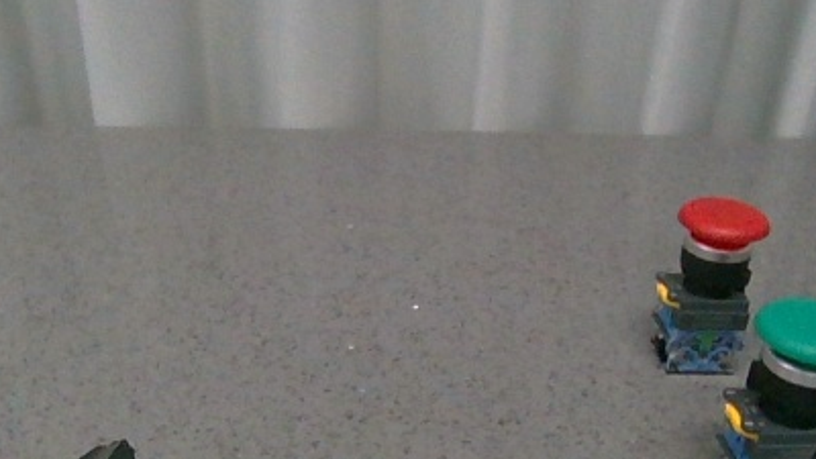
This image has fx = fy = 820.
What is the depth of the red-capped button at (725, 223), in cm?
33.8
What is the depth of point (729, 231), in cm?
34.5
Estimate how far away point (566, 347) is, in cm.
40.1
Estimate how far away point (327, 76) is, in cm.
67.6
